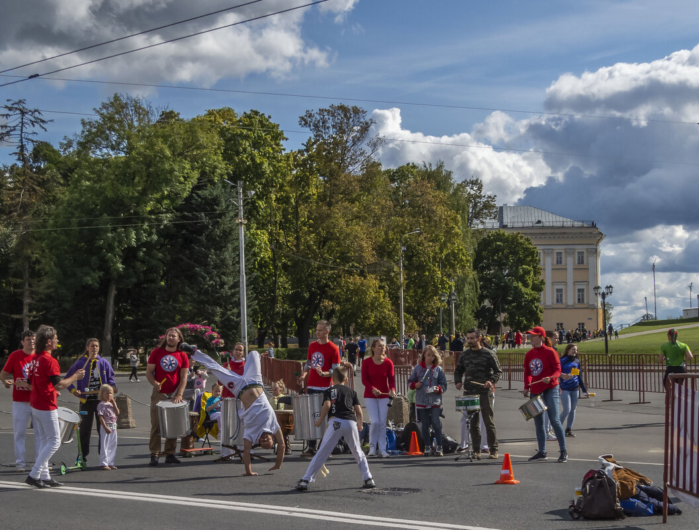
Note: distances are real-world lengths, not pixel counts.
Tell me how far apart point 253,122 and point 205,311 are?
13.4 metres

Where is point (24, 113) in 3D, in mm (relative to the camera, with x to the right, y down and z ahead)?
(-21371, -9977, 55844)

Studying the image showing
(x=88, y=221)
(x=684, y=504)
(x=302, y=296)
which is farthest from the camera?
(x=302, y=296)

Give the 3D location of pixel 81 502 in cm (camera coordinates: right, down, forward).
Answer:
(-280, 249, 888)

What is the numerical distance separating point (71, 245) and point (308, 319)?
1752cm

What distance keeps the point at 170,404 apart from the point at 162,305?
4032 centimetres

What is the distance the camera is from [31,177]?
181 ft

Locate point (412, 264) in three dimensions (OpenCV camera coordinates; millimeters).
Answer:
(4083, -43, 55375)

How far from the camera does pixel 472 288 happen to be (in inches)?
2547

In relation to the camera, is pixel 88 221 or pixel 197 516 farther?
pixel 88 221

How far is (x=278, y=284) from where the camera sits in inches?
2293

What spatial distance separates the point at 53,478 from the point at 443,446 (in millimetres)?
5981

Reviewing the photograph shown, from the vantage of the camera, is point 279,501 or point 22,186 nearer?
point 279,501

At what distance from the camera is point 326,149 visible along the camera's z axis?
5416cm

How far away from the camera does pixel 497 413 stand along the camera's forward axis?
67.3 feet

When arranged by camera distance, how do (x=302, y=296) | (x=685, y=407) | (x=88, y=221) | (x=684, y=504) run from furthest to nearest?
(x=302, y=296) → (x=88, y=221) → (x=684, y=504) → (x=685, y=407)

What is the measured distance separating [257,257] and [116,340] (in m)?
10.9

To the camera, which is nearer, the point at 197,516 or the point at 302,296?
the point at 197,516

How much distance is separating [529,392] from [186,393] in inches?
220

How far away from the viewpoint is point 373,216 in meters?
55.2

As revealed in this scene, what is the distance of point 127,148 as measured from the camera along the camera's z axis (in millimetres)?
49031

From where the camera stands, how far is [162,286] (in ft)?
170

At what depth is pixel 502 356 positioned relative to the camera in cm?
3666
